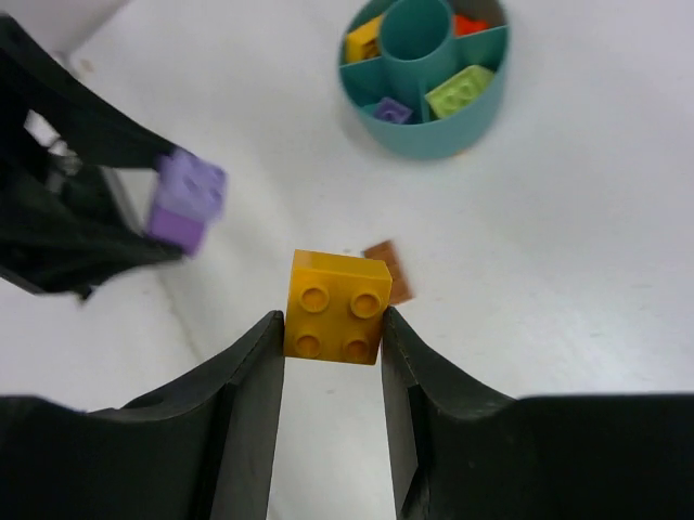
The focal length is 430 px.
depth of the small lime green lego located at <459, 91>
Answer:
14.1 inches
What gripper opening do I need for the small lime green lego located at <459, 91>?
Answer:
1.0 inches
What's the 3D distance the purple brick located at <392, 111> to the yellow brick located at <338, 293>?
Answer:
12.4 inches
